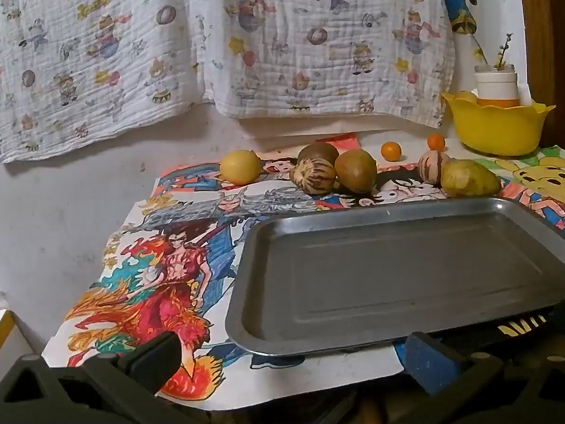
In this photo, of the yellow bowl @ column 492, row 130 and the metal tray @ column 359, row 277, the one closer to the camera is the metal tray.
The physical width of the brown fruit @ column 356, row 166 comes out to 5 centimeters.
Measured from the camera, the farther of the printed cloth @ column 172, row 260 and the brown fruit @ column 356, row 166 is the brown fruit.
